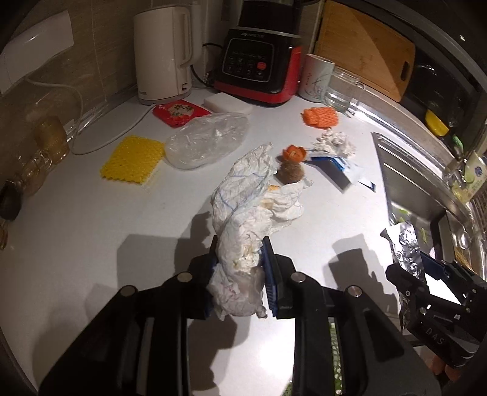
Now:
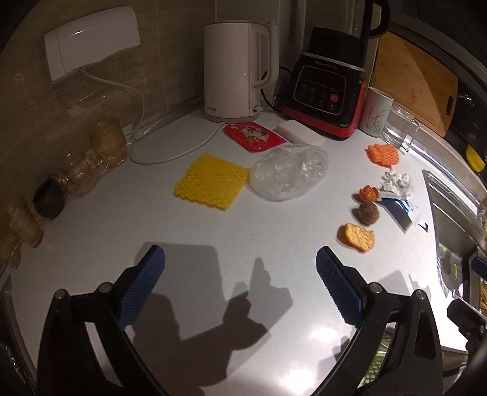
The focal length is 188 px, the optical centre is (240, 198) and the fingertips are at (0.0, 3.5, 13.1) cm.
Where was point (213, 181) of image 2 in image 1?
[133, 159]
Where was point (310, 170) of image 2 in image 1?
[223, 136]
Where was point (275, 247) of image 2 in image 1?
[183, 214]
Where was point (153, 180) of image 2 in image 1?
[87, 167]
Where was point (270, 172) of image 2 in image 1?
[183, 143]
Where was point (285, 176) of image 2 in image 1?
[196, 144]
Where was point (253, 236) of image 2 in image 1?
[164, 206]
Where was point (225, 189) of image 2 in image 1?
[143, 164]
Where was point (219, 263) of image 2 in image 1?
[131, 235]
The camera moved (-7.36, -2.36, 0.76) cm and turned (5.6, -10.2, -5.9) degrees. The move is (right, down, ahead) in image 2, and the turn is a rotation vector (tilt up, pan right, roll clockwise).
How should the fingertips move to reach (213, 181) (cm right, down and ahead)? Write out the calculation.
Match in image 1: (133, 159)
Lens distortion: too large to triangulate
Depth by eye ≈ 27.7 cm
Right of the camera = (x − centre x) × depth / focal length = (213 − 240) × 27.7 / 188 = -4.0 cm
Down from the camera = (y − centre y) × depth / focal length = (181 − 198) × 27.7 / 188 = -2.5 cm
Offset = (right, down, depth) − fingertips = (-4.0, -2.5, 27.7) − (0.0, 3.5, 13.1) = (-4.0, -6.0, 14.6) cm
Between the fingers? no
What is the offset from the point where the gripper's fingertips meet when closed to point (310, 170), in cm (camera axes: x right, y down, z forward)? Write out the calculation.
Match in image 1: (223, 136)
Lens distortion: too large to triangulate
Depth by eye ≈ 27.2 cm
Right of the camera ≈ 10.7 cm
Down from the camera ≈ -4.3 cm
Offset = (right, down, depth) − fingertips = (10.7, -4.3, 27.2) − (0.0, 3.5, 13.1) = (10.7, -7.8, 14.1) cm
Between the fingers? no
